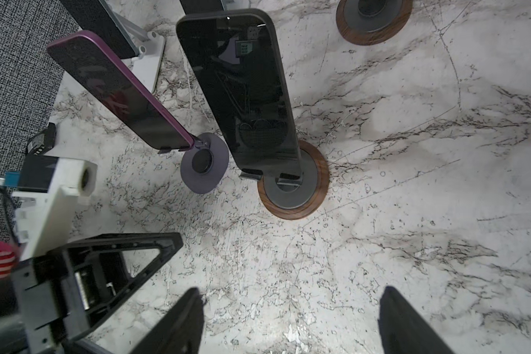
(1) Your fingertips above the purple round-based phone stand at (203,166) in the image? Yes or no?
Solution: No.
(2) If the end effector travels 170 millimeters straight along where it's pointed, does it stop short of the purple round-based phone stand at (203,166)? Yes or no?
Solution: Yes.
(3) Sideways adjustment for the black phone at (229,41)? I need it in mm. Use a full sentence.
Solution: To line the gripper up with the black phone at (229,41), it needs to move 41 millimeters left.
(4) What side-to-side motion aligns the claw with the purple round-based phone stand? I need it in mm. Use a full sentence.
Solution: I need to move sideways to line up with the purple round-based phone stand, and the move is 131 millimeters left.
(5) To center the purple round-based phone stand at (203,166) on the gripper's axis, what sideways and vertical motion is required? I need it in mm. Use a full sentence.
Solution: The alignment correction needed for the purple round-based phone stand at (203,166) in the gripper's frame is 131 millimeters left and 93 millimeters down.
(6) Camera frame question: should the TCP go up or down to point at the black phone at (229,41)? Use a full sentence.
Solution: Aiming the end effector at the black phone at (229,41) requires, in the camera image, a move up.
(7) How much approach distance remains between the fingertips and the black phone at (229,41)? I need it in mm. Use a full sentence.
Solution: Moving straight along its axis, the tool tip reaches the level of the black phone at (229,41) after 121 millimeters.
